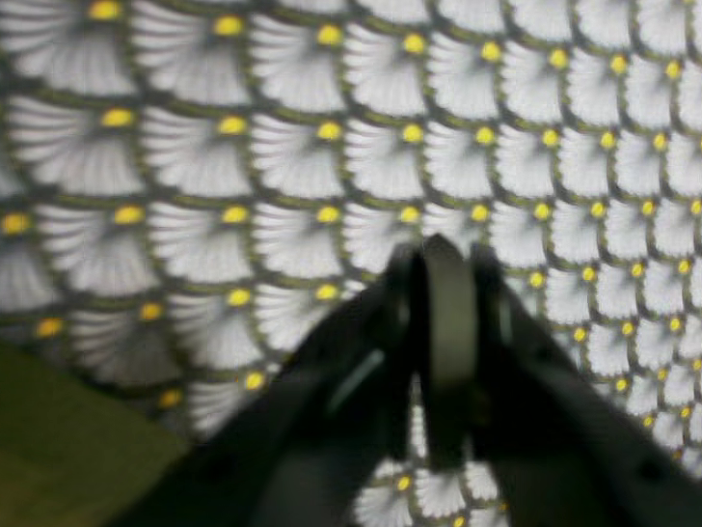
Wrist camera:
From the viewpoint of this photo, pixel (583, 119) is 194 millimetres away.
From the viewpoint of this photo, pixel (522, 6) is 178 millimetres away.
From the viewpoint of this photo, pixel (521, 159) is 191 millimetres away.
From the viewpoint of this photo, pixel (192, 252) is 169 millimetres away.
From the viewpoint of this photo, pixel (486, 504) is 228 millimetres away.
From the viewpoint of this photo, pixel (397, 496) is 213 millimetres away.
